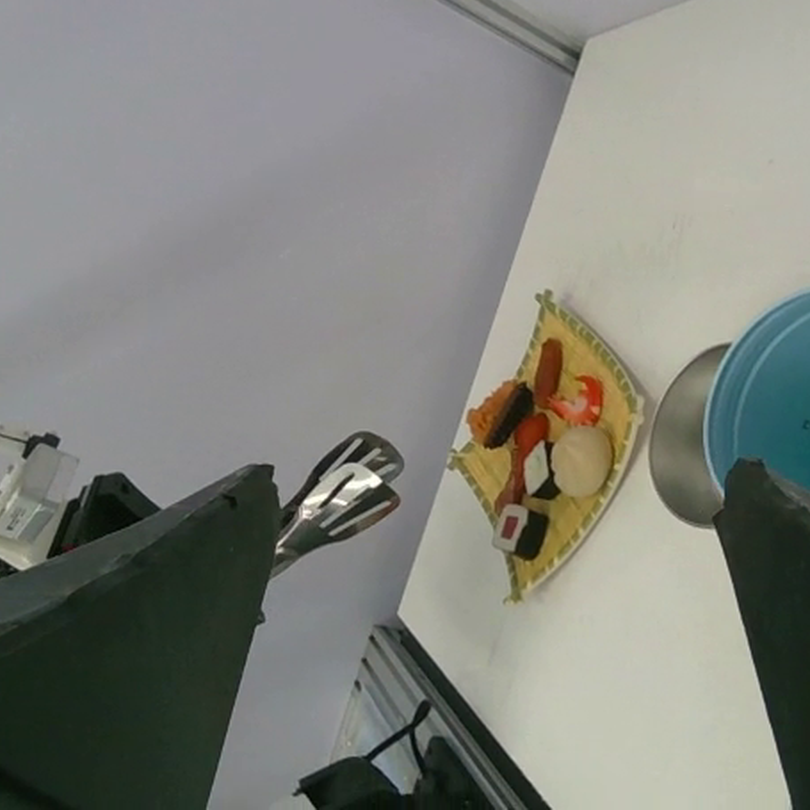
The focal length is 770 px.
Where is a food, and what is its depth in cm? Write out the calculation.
Location: (584, 449)
Edges: (582, 428), (582, 497)
Size in the image = 497 - 428 = 69 px
Real size ~ 5.6 cm
Depth = focal length * real size / size in the image = 770 * 5.6 / 69 = 62.5 cm
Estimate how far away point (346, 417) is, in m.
0.867
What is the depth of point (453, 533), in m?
0.837
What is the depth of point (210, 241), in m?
0.767
